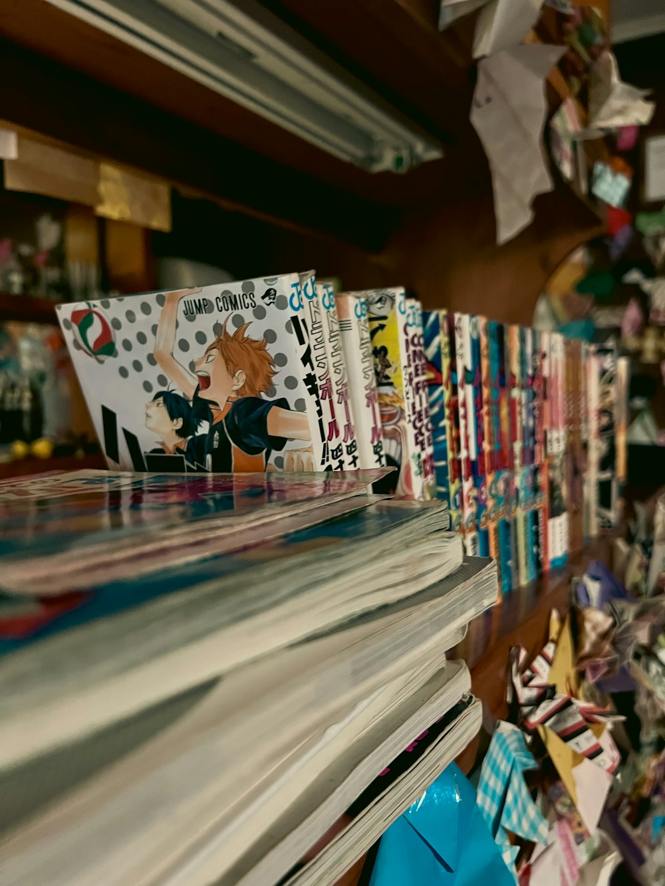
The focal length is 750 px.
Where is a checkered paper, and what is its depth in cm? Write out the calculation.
Position in the image: (510, 792)
Endpoints: (501, 723), (513, 872)
Size in the image = √((513 − 501)² + (872 − 723)²) = 149 px
Actual size ≈ 8.7 cm
Distance from the camera = focal length × actual size / size in the image = 750 × 8.7 / 149 = 43.8 cm
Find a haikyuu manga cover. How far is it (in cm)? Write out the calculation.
Position in the image: (201, 377)
Endpoints: (71, 353), (318, 396)
Size in the image = √((318 − 71)² + (396 − 353)²) = 251 px
Actual size ≈ 11.6 cm
Distance from the camera = focal length × actual size / size in the image = 750 × 11.6 / 251 = 34.7 cm
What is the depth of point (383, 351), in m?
0.38
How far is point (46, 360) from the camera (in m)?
0.44
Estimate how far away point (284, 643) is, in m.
0.21
